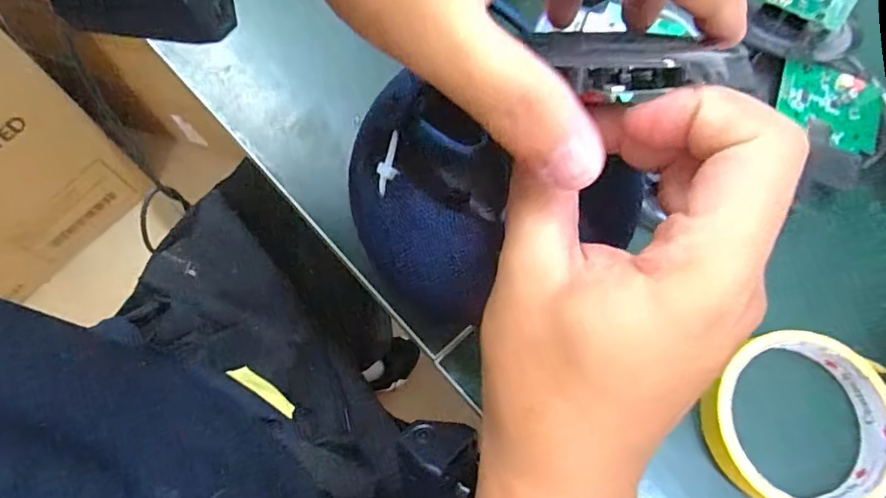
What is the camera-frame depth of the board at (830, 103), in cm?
30.5
